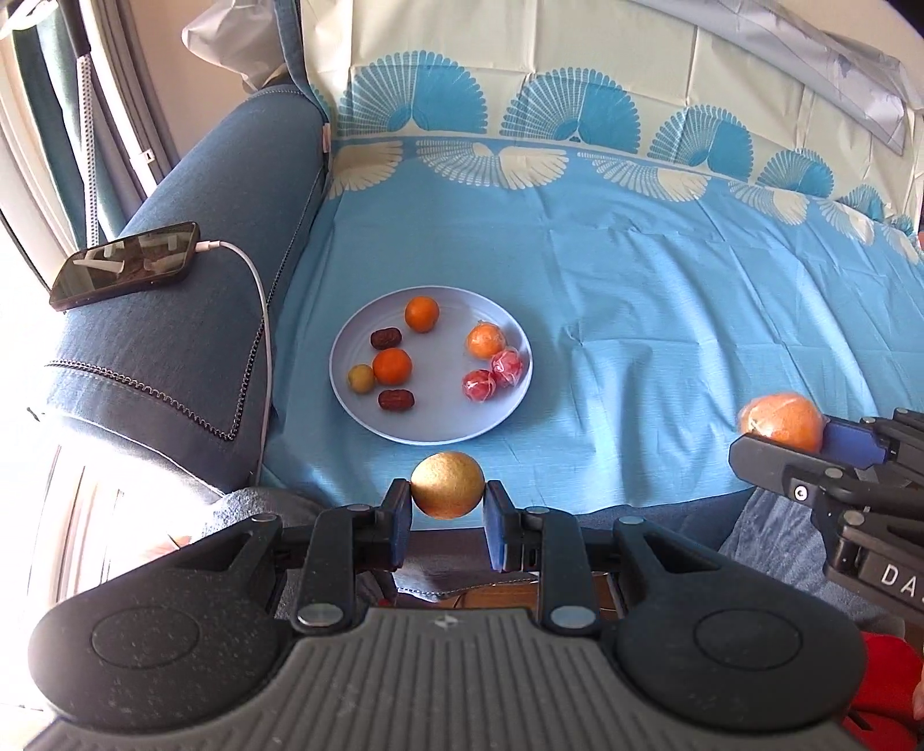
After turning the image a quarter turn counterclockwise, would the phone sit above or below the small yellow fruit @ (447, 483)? Below
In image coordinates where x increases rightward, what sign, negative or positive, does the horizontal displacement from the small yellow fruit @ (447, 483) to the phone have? Negative
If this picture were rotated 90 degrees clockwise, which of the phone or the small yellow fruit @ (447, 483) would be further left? The small yellow fruit
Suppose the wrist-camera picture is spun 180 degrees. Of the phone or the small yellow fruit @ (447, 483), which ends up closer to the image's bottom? The phone
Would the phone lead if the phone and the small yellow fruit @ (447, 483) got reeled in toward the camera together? No
